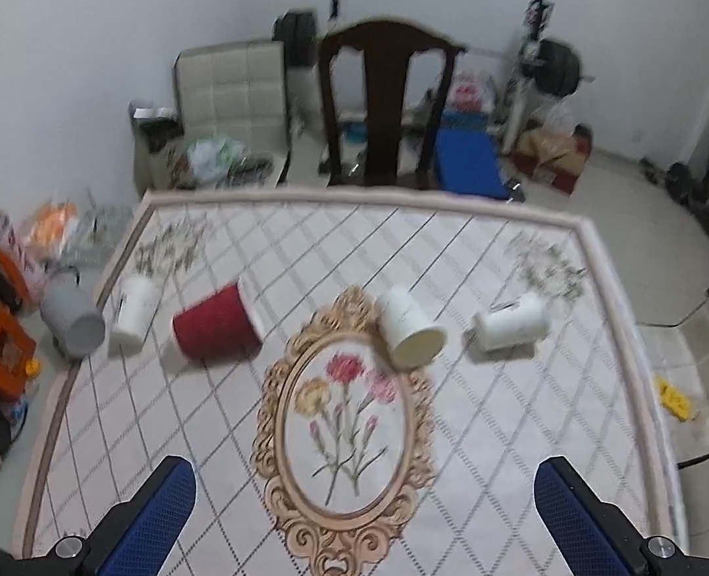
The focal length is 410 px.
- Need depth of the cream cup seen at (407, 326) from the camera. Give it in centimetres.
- 47.3 centimetres
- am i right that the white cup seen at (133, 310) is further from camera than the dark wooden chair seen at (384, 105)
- No
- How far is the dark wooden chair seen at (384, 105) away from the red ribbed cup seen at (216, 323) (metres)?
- 0.986 metres
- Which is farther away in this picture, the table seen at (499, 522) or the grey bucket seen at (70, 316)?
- The grey bucket
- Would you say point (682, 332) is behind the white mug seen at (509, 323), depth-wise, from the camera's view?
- Yes
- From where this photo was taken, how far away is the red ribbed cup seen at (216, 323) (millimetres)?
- 473 millimetres
